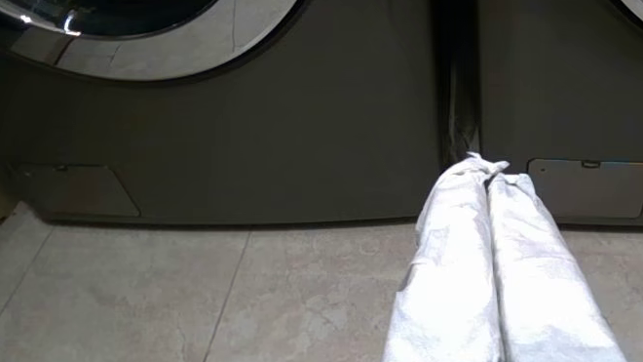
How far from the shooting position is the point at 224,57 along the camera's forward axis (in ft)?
2.50

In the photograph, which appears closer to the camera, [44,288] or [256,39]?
[256,39]

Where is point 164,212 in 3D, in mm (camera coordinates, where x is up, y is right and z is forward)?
(-48, -229, 992)

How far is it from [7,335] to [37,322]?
42mm

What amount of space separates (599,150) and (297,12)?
40.2 cm

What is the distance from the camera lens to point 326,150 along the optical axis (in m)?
0.85

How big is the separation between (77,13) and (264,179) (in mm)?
299

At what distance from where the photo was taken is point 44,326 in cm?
96.4

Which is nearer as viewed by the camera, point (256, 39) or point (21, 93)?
point (256, 39)

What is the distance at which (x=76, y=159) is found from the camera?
3.063 ft

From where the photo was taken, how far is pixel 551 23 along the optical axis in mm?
658

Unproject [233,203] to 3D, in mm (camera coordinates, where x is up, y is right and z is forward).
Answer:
(-34, -124, 954)

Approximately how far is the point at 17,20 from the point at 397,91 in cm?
42.6

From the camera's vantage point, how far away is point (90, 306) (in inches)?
38.22

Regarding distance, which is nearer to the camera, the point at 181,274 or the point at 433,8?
the point at 433,8

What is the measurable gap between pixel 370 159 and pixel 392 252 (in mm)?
154

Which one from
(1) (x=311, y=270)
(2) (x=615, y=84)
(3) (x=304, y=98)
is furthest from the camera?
(1) (x=311, y=270)

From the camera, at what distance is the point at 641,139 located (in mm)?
732

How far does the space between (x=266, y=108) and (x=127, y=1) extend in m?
0.19

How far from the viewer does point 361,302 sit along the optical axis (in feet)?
2.88

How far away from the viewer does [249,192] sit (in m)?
0.93

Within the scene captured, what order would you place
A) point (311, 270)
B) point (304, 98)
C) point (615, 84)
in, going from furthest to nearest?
point (311, 270)
point (304, 98)
point (615, 84)

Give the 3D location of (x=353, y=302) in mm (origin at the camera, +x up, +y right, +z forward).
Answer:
(-170, 45, 880)
